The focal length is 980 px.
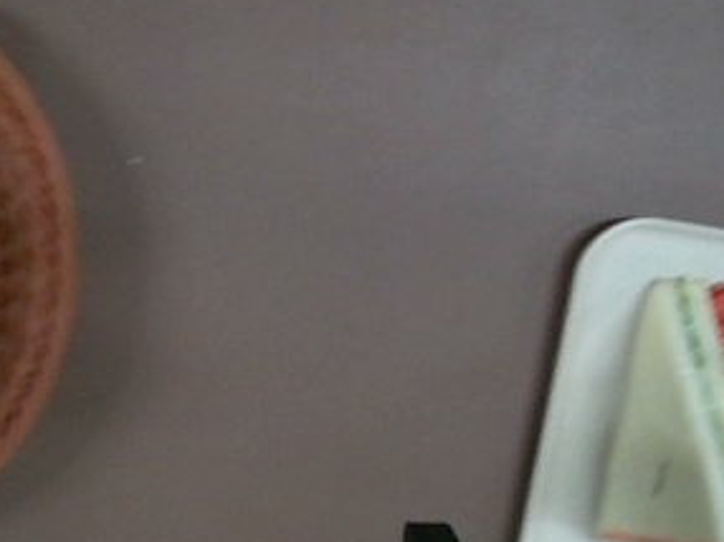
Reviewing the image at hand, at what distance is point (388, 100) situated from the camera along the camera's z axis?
1.641 ft

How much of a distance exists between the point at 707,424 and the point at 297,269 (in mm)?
202

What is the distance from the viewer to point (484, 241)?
0.520 meters

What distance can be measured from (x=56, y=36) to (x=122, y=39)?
0.108 feet

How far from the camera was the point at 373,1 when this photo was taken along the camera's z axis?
0.492m

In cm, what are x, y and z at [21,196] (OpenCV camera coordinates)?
(-15.8, -3.5, 43.9)

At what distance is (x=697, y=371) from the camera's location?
0.498 metres

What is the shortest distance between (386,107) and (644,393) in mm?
195

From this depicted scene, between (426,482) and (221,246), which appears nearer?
(221,246)

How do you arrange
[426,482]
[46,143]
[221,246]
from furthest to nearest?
[426,482] > [221,246] > [46,143]

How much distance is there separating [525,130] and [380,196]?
0.080 meters

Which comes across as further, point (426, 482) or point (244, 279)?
point (426, 482)

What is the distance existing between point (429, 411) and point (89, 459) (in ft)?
0.587

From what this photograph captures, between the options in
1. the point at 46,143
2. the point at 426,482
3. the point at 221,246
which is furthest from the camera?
the point at 426,482

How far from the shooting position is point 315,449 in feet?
1.714

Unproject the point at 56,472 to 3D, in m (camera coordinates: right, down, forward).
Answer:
(-0.160, 0.106, 0.502)

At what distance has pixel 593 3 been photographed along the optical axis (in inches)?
20.06

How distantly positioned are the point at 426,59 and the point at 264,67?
3.20 inches

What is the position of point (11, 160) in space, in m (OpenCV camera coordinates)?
(-0.163, -0.051, 0.436)

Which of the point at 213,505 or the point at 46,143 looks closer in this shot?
the point at 46,143

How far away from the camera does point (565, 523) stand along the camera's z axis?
54.7 cm

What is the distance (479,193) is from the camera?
0.515 meters

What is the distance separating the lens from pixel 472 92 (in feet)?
1.662
